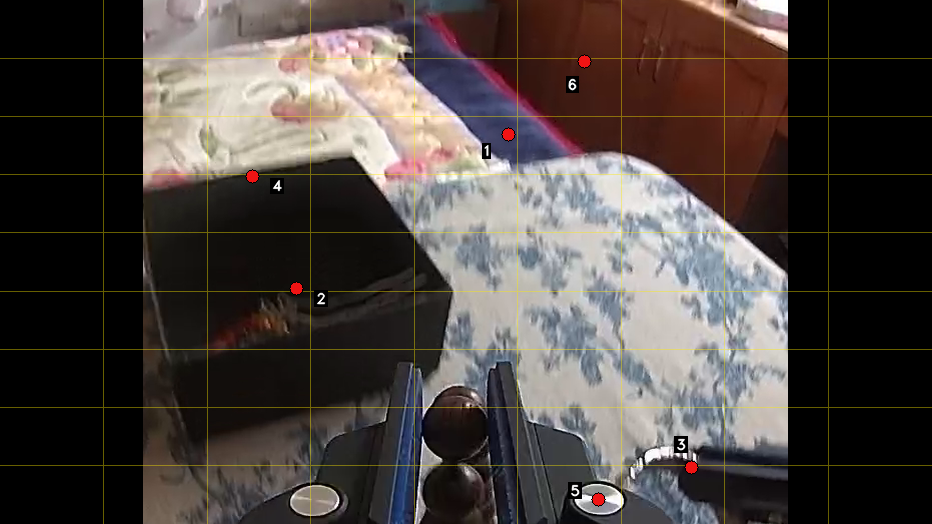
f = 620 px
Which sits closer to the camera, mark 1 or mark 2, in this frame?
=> mark 2
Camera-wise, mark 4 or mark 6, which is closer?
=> mark 4
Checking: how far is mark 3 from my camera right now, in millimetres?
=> 199 millimeters
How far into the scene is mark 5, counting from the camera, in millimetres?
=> 80 millimeters
